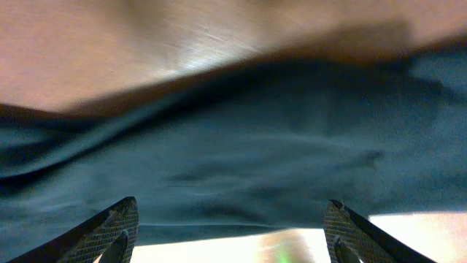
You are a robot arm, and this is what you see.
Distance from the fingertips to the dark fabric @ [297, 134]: 66 millimeters.
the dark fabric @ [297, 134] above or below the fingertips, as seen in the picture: Above.
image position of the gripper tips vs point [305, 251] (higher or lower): Higher.
